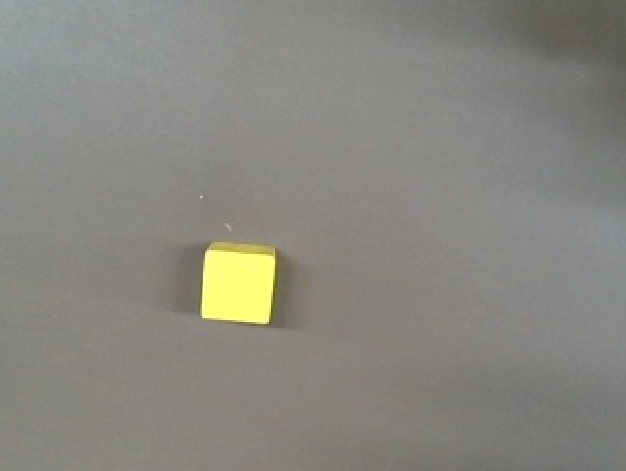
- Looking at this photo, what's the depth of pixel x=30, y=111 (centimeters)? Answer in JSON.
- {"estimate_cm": 55.0}
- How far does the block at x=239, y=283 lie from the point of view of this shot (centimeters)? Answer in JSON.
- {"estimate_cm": 52.5}
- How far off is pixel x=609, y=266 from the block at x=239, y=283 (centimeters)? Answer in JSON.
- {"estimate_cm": 28.1}
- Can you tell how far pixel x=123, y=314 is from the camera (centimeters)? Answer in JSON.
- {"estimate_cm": 57.1}
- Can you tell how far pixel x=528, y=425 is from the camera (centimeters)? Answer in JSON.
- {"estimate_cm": 59.6}
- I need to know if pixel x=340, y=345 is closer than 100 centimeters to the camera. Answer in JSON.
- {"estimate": true}
